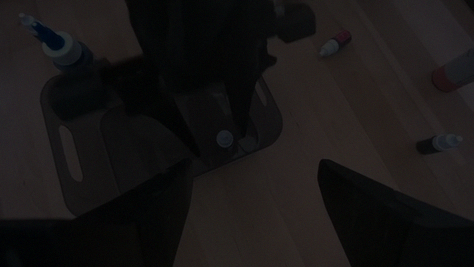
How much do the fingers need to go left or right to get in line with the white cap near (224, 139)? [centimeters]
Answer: left by 2.4
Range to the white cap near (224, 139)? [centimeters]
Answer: 25.3
